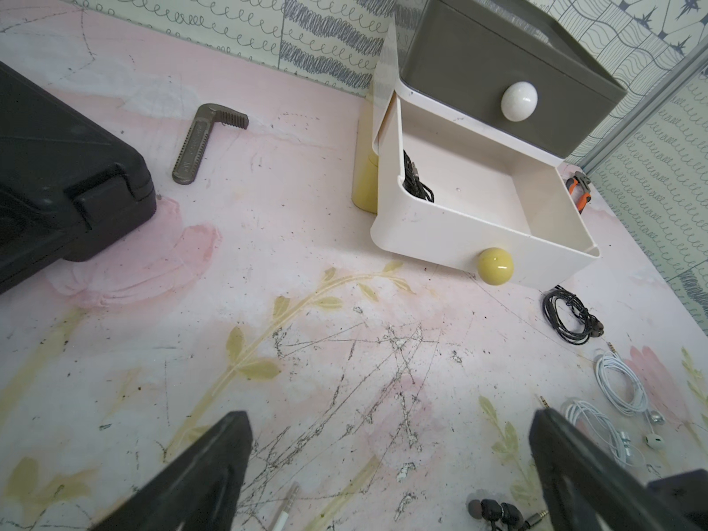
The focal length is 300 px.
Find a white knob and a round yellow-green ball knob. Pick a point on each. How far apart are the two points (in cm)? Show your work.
White knob: at (518, 102), depth ≈ 24.9 cm
Round yellow-green ball knob: at (495, 266), depth ≈ 23.5 cm
Difference across the image ≈ 13.0 cm
Depth difference = 24.9 - 23.5 = 1.4 cm
Total distance = sqrt(difference across the image^2 + depth difference^2) = sqrt(13.0^2 + 1.4^2) = 13.1 cm
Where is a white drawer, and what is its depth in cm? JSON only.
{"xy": [504, 203], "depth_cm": 35.1}
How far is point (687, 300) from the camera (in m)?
0.64
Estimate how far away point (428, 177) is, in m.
0.32
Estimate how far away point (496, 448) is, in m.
0.27
